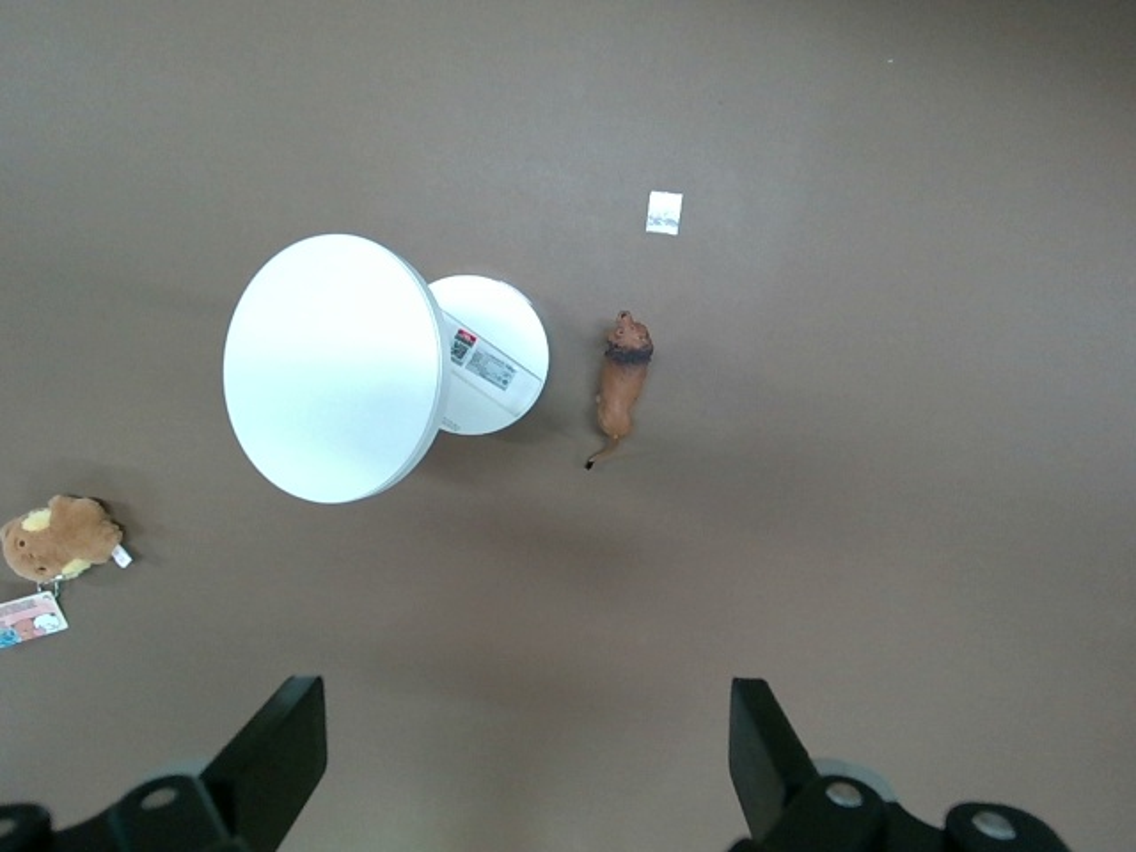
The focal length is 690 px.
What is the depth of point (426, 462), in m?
0.555
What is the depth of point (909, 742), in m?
0.607
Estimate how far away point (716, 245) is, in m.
0.520
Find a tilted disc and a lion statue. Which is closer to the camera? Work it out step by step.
Tilted disc: at (332, 370), depth ≈ 29.0 cm
Lion statue: at (616, 389), depth ≈ 48.9 cm
Compare the depths: 29.0 < 48.9
Closer: tilted disc
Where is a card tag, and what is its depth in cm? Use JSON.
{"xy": [31, 618], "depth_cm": 58.1}
